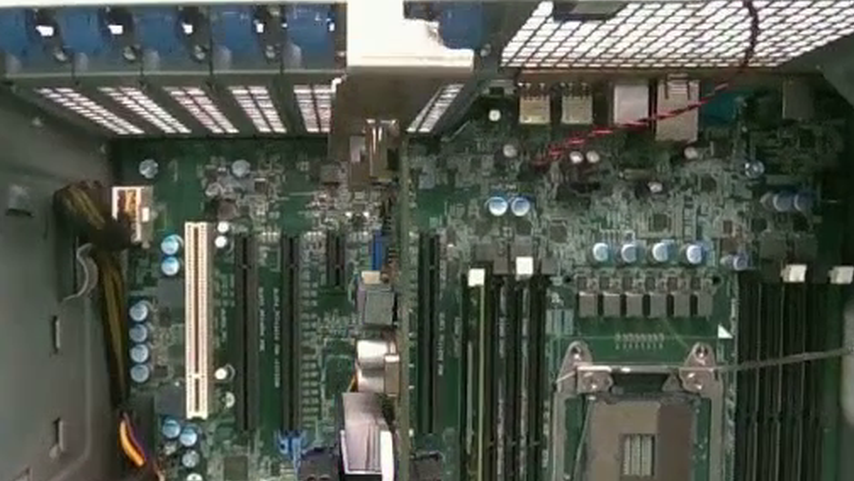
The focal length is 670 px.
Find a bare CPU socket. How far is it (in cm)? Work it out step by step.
Pixel: (635, 449)
Edge pixels: (554, 435), (722, 437)
Apparent span = sqrt((722 - 554)^2 + (437 - 435)^2) = 168 px
Actual span ≈ 7.6 cm
Depth = focal length * actual span / apparent span = 670 * 7.6 / 168 = 30.3 cm
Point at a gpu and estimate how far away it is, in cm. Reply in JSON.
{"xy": [369, 430], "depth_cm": 14.5}
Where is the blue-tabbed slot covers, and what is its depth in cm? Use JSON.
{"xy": [157, 34], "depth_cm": 18.0}
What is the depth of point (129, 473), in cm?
25.0
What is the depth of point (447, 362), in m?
0.300
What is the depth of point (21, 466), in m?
0.220
